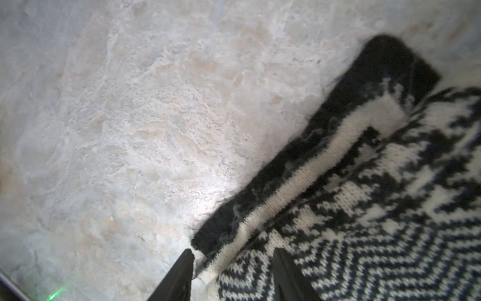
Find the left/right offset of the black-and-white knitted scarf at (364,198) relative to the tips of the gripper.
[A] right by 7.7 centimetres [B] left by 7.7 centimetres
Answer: A
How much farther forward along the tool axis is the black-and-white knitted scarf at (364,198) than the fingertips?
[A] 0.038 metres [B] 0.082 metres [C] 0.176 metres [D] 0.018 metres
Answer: D
